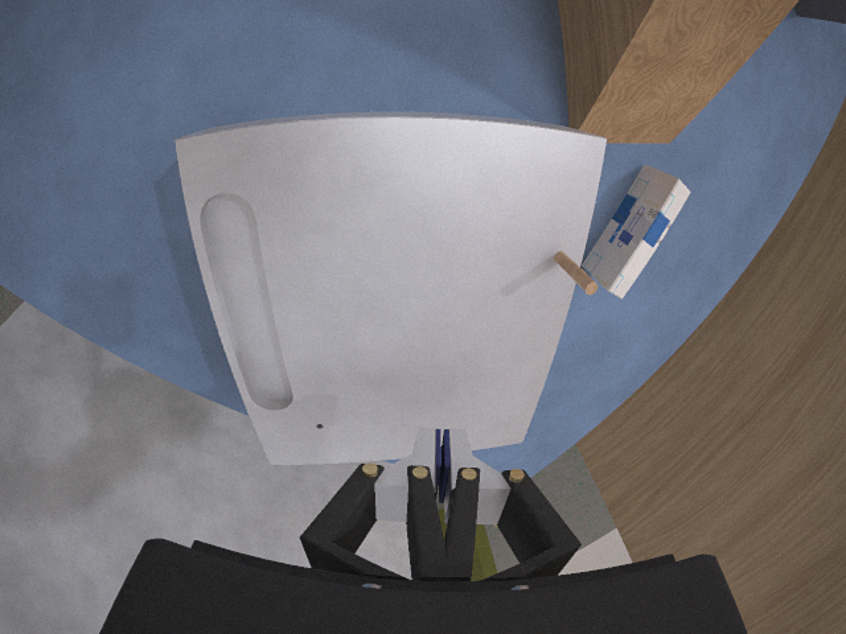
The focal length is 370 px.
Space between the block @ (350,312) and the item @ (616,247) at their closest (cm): 3 cm
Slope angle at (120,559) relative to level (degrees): 90°
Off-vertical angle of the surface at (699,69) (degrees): 45°
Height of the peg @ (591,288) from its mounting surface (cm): 3 cm
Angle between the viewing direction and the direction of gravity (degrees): 36°
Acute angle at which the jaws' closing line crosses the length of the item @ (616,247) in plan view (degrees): 66°
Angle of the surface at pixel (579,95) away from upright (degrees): 0°
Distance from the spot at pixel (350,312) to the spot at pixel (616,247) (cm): 15 cm
